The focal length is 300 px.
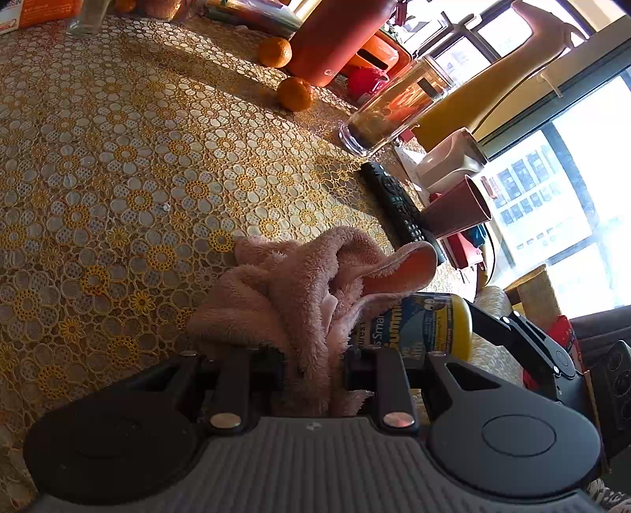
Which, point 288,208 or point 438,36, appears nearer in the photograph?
point 288,208

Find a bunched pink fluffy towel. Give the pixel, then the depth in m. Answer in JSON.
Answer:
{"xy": [300, 284], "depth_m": 0.115}

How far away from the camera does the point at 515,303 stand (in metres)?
0.84

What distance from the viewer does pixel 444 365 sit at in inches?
3.19

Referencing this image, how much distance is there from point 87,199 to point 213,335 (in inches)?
5.39

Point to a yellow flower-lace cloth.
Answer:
[130, 170]

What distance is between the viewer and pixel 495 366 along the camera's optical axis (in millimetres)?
564

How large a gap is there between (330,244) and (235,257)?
100mm

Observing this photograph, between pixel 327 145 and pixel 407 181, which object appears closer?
pixel 327 145

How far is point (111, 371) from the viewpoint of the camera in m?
0.13

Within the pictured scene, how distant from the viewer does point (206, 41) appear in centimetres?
31.2

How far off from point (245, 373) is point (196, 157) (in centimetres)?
20.6

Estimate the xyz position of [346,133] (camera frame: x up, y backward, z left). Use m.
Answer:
(0.181, -0.386, -0.048)

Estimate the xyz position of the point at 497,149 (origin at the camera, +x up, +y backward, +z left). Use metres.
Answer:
(0.475, -0.993, -0.781)

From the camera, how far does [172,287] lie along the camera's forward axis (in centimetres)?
17.2

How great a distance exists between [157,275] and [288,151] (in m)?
0.20

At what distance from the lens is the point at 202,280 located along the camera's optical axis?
0.19 meters

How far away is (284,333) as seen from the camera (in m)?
0.11

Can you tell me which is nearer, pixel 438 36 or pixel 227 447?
pixel 227 447
